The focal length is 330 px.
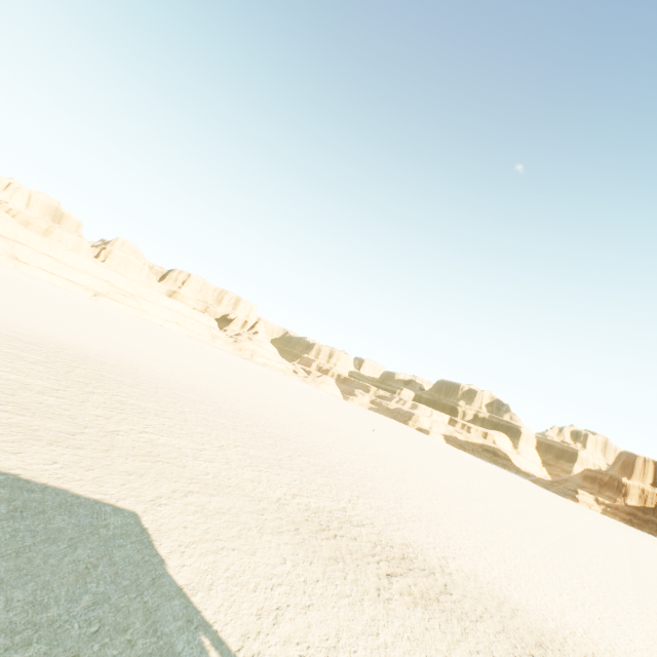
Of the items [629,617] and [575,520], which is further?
[575,520]

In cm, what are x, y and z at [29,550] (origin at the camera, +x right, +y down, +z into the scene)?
(-418, 311, 459)

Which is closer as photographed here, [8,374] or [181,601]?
[181,601]

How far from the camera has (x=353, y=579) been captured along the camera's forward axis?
722cm

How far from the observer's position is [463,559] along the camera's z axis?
11117 millimetres

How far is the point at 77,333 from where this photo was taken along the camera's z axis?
2384 cm

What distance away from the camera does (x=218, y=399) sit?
2098cm

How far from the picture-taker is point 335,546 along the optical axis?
27.4ft

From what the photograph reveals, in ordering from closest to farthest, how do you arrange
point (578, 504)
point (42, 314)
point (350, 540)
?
1. point (350, 540)
2. point (42, 314)
3. point (578, 504)

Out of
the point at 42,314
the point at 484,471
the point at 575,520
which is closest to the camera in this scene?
the point at 42,314

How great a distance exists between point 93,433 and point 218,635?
679 centimetres

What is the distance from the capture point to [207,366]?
124 ft

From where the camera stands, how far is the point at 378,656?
17.5ft

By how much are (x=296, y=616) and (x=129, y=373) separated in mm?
16523

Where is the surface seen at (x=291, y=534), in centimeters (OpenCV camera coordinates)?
(-92, 503, 803)

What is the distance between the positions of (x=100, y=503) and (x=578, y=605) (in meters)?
15.3

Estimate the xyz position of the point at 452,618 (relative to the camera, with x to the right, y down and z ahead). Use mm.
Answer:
(2755, 6459, 7316)

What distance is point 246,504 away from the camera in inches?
339

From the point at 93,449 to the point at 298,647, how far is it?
6537 millimetres

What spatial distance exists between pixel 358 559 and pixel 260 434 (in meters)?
9.38

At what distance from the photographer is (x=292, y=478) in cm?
1202

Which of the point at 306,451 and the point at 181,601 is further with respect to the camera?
the point at 306,451

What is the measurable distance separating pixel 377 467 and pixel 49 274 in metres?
78.5
